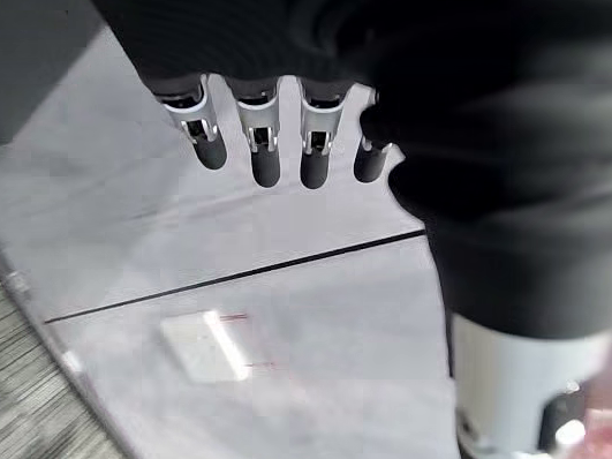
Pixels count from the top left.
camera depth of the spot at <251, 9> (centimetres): 6.4
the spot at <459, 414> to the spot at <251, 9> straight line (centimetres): 9.3
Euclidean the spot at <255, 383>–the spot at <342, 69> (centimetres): 43.6
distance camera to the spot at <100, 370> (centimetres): 60.8
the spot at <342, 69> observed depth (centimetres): 6.7
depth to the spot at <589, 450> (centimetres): 23.3
